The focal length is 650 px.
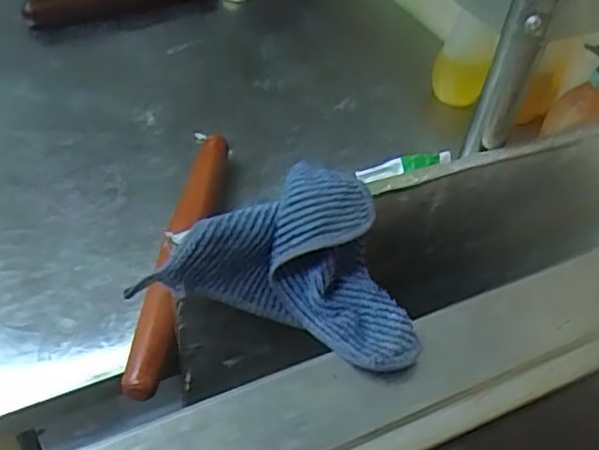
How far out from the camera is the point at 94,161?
78.6 centimetres

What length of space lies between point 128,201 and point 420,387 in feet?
1.310

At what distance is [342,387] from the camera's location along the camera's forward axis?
1.649 ft

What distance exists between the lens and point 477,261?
68.9 cm

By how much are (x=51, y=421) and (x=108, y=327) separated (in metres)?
0.096

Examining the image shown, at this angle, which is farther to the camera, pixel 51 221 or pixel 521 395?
pixel 51 221

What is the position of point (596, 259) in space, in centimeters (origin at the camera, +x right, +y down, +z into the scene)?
(27.7, 3.2, 61.6)

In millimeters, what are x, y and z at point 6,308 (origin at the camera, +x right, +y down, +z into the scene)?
(-281, 80, 617)

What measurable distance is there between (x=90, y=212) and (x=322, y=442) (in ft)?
1.296

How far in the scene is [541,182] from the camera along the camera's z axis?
655mm

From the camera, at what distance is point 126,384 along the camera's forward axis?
21.46 inches

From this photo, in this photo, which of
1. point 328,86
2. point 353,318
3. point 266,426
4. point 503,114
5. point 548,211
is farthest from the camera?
point 328,86

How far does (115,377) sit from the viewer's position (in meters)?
0.584

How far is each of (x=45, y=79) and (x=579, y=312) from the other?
2.577 ft

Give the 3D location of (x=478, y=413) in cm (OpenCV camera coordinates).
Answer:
(13.5, 14.2, 49.5)

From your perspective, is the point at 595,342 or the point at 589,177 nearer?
the point at 595,342

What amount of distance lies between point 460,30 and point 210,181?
14.54 inches

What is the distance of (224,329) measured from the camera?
0.593 metres

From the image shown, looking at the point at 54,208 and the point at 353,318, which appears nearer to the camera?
the point at 353,318

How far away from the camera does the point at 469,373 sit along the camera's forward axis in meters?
0.516

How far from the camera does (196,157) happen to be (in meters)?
0.784

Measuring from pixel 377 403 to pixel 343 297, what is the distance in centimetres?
9.5

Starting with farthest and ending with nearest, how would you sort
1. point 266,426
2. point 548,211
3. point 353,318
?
point 548,211 → point 353,318 → point 266,426
